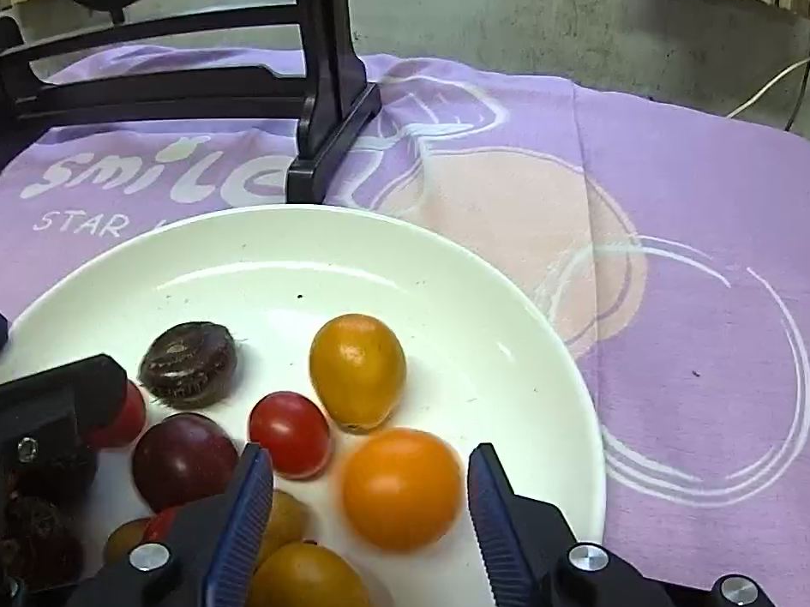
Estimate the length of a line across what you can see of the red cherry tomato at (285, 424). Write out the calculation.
Actual span ≈ 3.3 cm
Endpoints: (262, 398), (326, 471)
Span in the image = sqrt((326 - 262)^2 + (471 - 398)^2) = 97 px
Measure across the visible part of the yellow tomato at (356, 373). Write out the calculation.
Actual span ≈ 3.5 cm
Endpoints: (316, 392), (404, 351)
Span in the image = sqrt((404 - 316)^2 + (392 - 351)^2) = 97 px
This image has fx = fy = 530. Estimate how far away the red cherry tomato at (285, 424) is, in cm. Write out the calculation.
Distance from the camera = focal length * actual span / span in the image = 530 * 3.3 / 97 = 18.0 cm
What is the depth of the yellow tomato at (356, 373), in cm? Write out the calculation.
Distance from the camera = focal length * actual span / span in the image = 530 * 3.5 / 97 = 19.1 cm
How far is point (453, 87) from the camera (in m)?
0.391
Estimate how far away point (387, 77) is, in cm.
41.6
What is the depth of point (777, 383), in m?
0.189
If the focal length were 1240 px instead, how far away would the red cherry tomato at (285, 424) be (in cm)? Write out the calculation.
Distance from the camera = focal length * actual span / span in the image = 1240 * 3.3 / 97 = 42.2 cm
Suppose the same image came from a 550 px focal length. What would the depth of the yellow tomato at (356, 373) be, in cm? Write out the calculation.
Distance from the camera = focal length * actual span / span in the image = 550 * 3.5 / 97 = 19.8 cm
